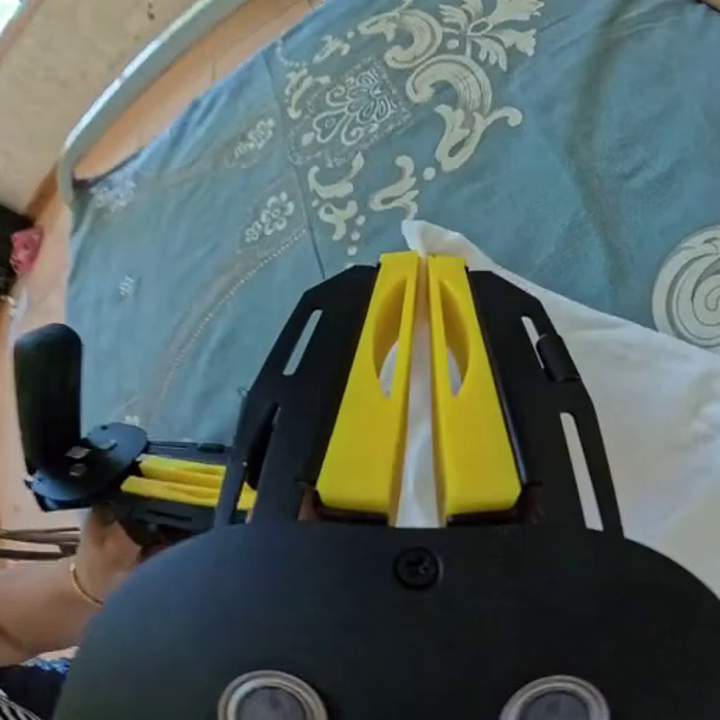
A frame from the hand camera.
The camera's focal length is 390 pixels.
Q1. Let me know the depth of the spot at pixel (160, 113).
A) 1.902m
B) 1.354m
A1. A

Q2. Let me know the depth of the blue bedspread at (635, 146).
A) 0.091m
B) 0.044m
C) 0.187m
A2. C

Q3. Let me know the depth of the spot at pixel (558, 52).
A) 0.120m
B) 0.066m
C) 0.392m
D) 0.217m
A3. D

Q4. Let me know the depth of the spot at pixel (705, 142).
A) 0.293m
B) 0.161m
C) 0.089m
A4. B

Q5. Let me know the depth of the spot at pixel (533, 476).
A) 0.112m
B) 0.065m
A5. B

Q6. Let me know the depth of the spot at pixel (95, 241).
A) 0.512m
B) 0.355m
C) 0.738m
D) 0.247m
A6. A

